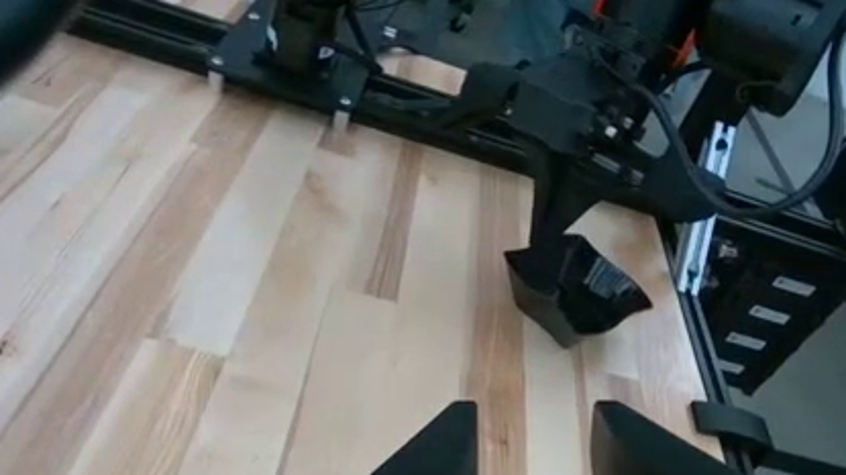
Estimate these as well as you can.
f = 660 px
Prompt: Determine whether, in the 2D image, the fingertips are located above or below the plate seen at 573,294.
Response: below

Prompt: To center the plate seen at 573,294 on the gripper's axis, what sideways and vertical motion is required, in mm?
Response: right: 54 / down: 85

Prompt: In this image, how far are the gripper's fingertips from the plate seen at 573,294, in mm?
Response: 358

